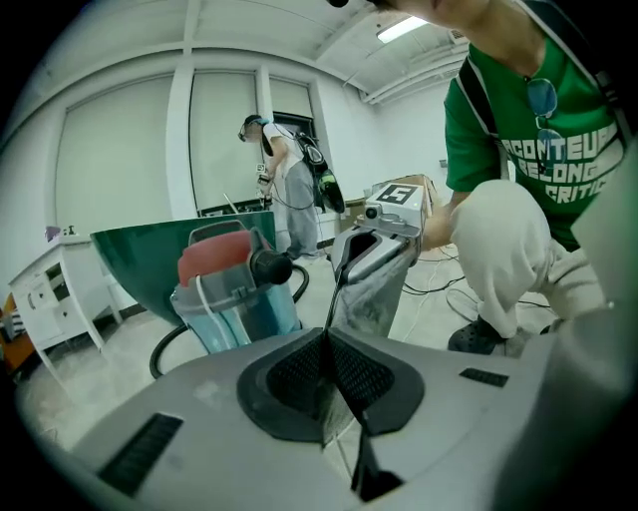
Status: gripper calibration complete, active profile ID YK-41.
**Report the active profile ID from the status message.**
Profile ID YK-41.

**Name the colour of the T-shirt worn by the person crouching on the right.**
The T-shirt is green.

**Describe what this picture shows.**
A fisheye view from a gripper shows a bright white room with one person crouching nearby, another standing by the windows wearing gear on their back, and assorted equipment on the floor.

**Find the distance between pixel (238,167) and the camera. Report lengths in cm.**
138 cm

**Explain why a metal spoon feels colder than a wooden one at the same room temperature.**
Metal conducts heat away from your hand faster than wood does, so it feels colder.

